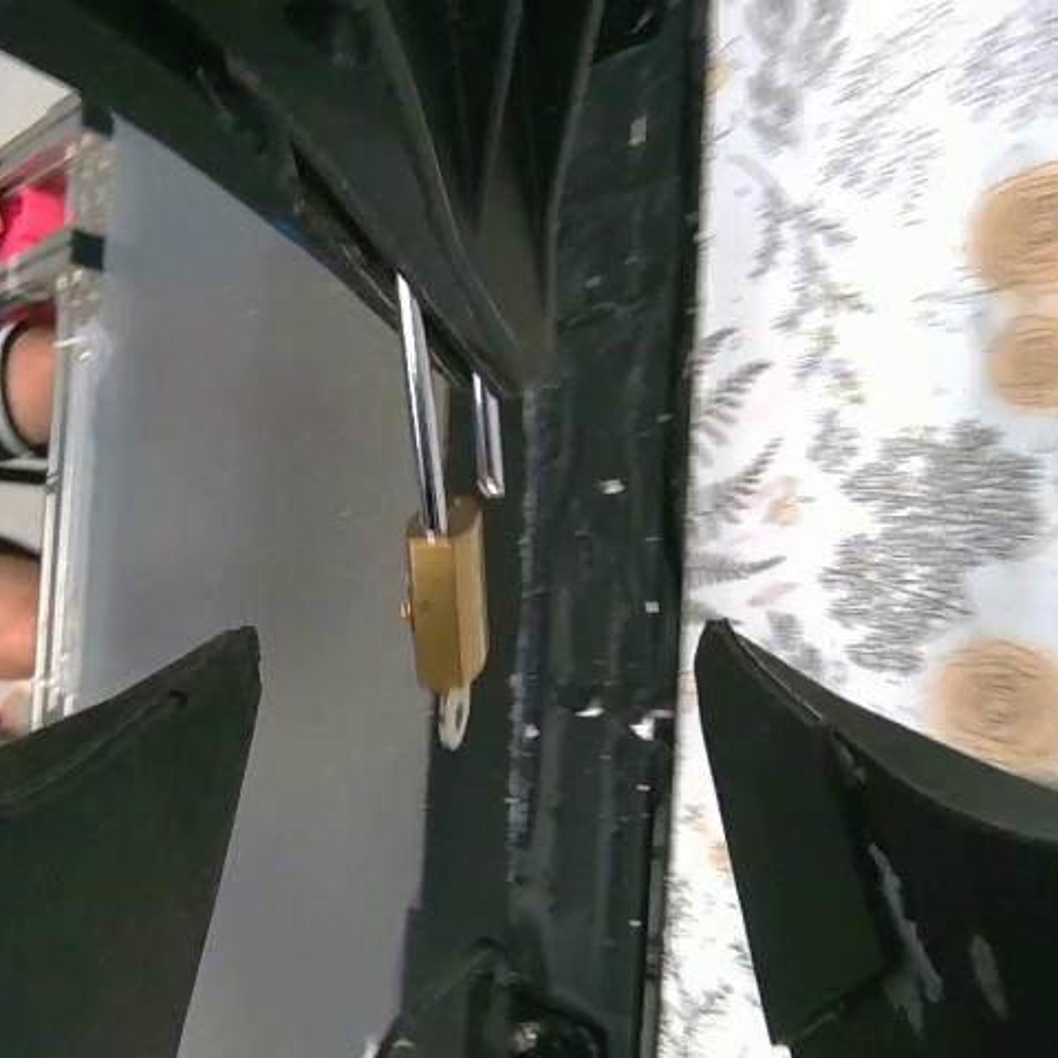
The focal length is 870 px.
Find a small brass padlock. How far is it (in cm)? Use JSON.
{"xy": [446, 611], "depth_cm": 14.1}
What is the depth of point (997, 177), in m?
0.27
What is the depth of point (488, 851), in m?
0.39
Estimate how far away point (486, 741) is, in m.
0.40
